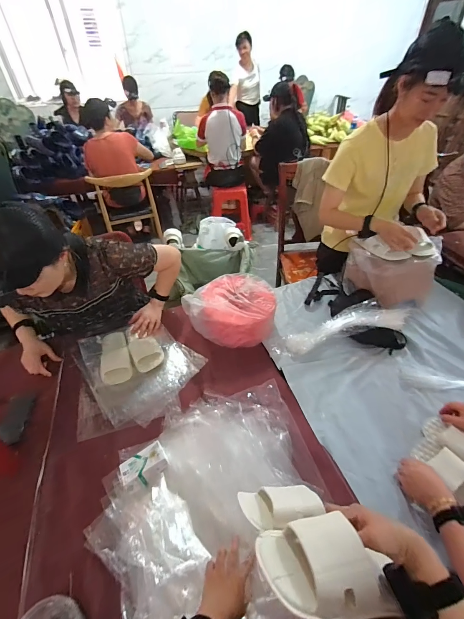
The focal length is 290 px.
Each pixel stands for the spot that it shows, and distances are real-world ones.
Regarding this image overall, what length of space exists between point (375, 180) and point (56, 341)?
51.09 inches

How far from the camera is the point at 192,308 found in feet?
3.11

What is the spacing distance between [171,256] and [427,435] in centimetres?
94.5

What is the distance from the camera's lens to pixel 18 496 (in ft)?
2.23

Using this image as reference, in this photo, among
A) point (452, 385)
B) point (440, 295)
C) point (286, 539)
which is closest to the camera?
point (286, 539)

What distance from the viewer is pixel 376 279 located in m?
1.01

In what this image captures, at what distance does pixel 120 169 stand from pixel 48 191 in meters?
0.68

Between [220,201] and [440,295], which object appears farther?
[220,201]

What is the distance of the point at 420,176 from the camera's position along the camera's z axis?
105.3 cm

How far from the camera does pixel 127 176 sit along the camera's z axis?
2.09m

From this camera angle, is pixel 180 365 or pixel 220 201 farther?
pixel 220 201

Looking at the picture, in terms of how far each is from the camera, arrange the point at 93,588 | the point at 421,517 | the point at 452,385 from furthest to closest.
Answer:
the point at 452,385
the point at 421,517
the point at 93,588

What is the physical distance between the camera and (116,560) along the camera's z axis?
0.60 metres

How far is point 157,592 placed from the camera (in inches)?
20.70

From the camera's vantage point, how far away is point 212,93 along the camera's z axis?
6.644 feet

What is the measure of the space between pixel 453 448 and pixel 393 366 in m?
0.26

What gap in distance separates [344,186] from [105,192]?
1755mm

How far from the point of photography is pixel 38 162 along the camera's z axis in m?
2.15

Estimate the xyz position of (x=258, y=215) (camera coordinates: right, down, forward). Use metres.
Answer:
(0.241, -0.853, 2.619)

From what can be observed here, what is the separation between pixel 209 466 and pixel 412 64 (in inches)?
47.06

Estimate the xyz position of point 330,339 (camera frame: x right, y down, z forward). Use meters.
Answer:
(0.339, 0.104, 0.992)

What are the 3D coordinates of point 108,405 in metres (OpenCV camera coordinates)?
(-0.366, 0.286, 0.855)

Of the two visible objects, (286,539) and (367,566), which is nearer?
(367,566)
